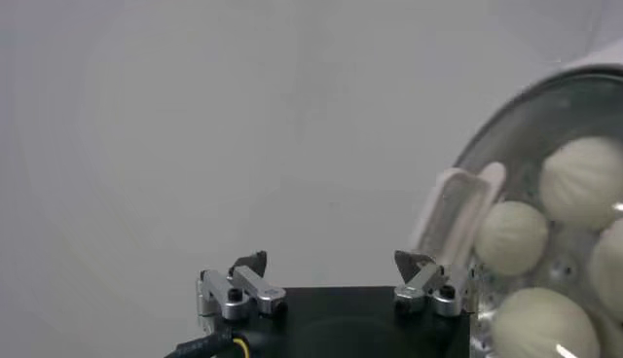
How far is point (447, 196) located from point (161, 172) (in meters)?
0.490

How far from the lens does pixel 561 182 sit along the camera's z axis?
0.866 feet

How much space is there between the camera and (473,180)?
387 mm

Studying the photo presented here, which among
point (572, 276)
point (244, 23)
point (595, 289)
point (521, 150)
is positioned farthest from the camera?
point (244, 23)

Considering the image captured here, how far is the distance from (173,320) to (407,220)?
1.560 feet

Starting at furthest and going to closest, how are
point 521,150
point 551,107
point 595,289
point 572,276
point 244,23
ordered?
point 244,23 > point 521,150 > point 551,107 > point 572,276 > point 595,289

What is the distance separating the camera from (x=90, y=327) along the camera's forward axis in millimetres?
603

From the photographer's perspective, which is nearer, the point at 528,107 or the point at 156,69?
the point at 528,107

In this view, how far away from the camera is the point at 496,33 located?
57.0 centimetres

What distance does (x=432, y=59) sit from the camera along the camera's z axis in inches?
22.50

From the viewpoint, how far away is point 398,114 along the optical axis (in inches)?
22.71

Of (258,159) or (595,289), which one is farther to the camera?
(258,159)

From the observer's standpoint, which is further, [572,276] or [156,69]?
[156,69]

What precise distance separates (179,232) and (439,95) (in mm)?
536

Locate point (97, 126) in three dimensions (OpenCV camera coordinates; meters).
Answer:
(-0.397, -0.107, 0.592)

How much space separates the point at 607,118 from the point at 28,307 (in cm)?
90.5

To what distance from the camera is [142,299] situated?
1.967 ft

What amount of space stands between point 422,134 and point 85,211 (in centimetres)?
64.1

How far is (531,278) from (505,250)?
0.110 ft

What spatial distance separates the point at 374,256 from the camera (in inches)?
23.33

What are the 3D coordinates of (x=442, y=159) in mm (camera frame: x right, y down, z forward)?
(237, -46, 581)

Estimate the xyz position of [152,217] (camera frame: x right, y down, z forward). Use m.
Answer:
(-0.296, 0.061, 0.595)

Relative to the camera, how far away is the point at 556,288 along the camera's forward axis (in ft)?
0.921
